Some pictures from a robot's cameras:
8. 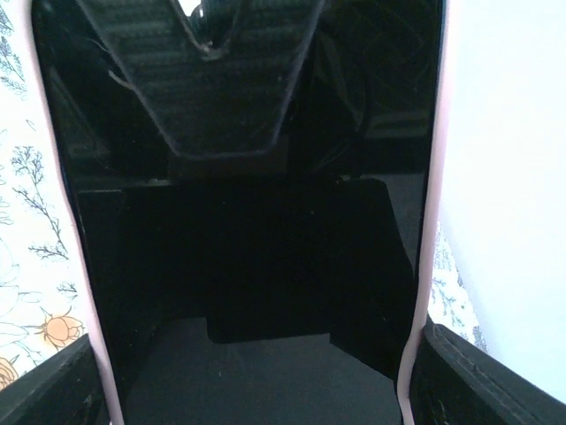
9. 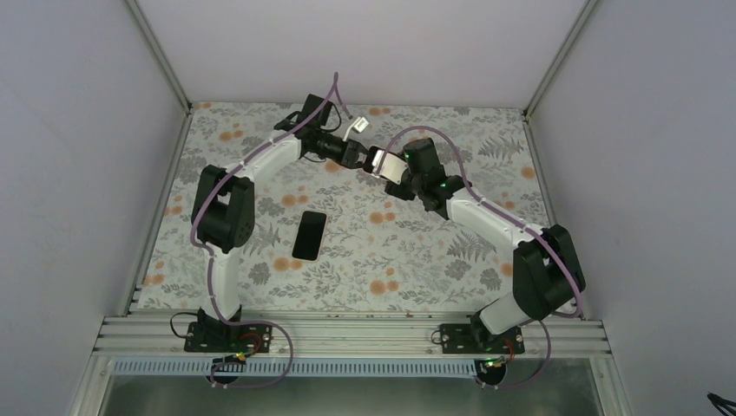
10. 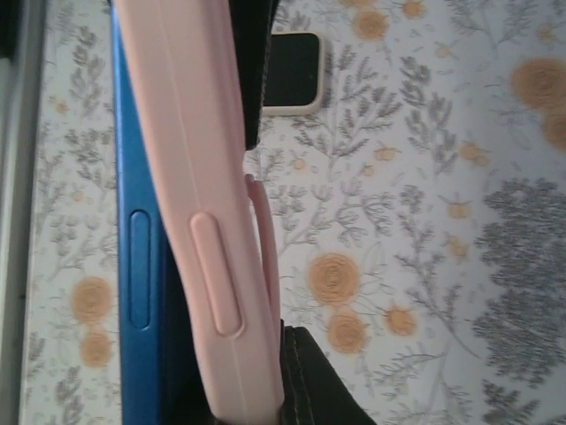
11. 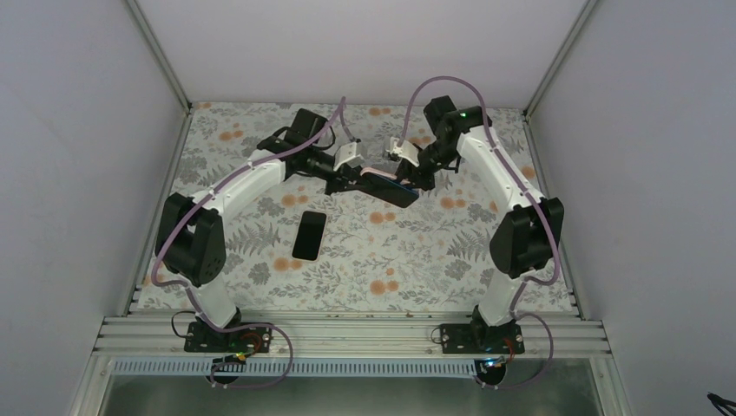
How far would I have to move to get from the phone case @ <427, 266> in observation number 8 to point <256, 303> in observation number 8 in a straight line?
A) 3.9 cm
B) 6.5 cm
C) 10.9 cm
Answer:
A)
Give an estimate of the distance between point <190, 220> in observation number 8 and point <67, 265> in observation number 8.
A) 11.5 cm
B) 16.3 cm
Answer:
B)
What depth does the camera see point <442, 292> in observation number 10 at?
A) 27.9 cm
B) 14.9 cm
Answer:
A)
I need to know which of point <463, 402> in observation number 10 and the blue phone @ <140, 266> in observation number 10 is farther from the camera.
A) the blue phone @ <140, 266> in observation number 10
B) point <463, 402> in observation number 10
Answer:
B)
